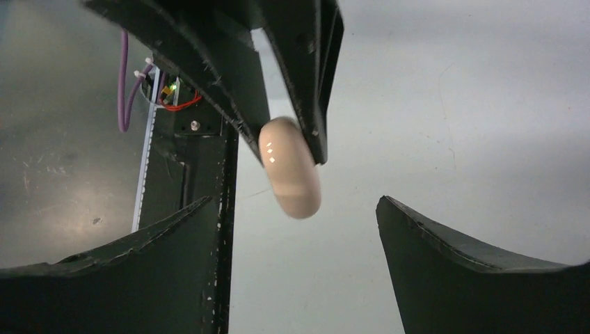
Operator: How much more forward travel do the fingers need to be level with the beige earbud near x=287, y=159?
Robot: About 0.011 m
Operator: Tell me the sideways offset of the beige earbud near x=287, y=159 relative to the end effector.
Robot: 0.004 m left
